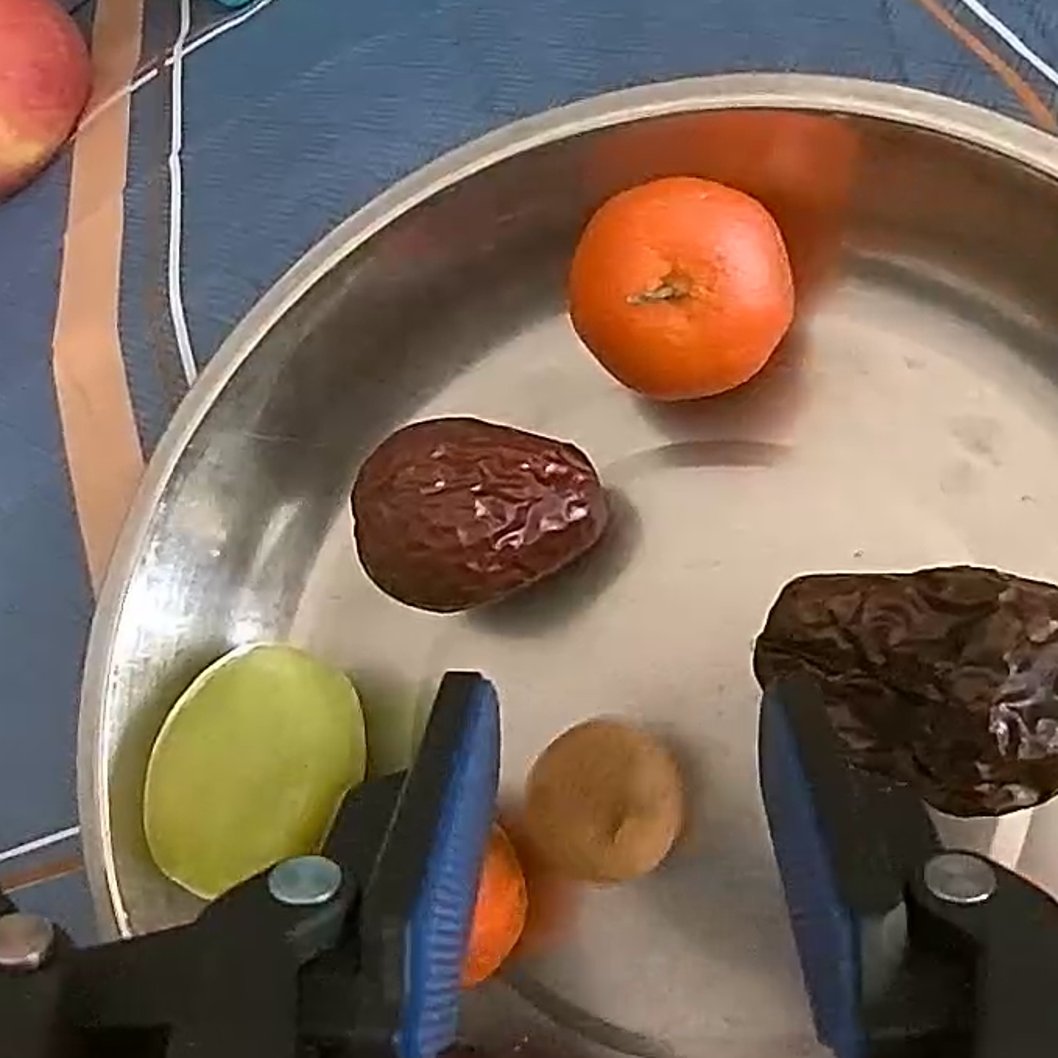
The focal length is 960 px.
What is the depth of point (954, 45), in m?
0.189
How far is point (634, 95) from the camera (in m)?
0.171
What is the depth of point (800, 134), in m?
0.163
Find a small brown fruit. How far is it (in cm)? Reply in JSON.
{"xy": [603, 804], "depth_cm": 14.7}
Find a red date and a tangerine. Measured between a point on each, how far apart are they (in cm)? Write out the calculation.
Red date: at (479, 513), depth ≈ 16.0 cm
Tangerine: at (681, 287), depth ≈ 15.5 cm
Offset across the image ≈ 5.0 cm
Depth offset = 16.0 − 15.5 = 0.5 cm
Straight-line distance = √(offset across the image² + depth offset²) = √(5.0² + 0.5²) = 5.0 cm
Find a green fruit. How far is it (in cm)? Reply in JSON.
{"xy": [256, 770], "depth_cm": 15.0}
